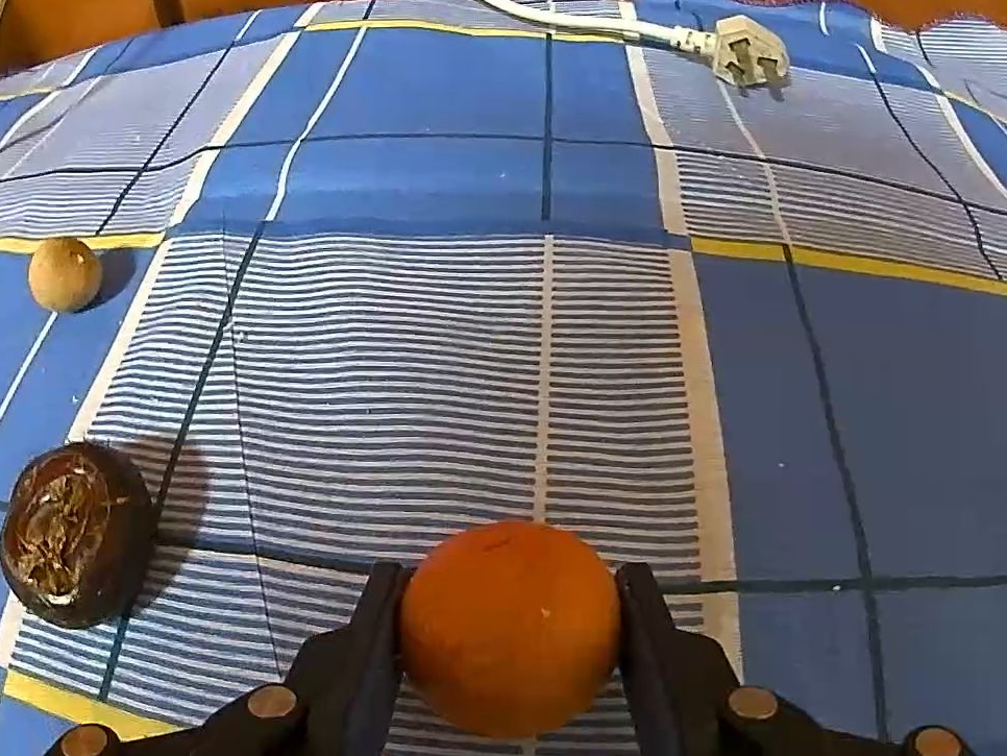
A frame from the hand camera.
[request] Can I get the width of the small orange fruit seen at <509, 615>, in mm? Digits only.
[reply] 36
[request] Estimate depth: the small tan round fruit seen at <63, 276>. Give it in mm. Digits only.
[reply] 170
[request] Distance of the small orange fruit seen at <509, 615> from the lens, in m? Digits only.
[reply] 0.096
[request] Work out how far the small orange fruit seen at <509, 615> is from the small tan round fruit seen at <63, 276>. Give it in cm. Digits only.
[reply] 18.0
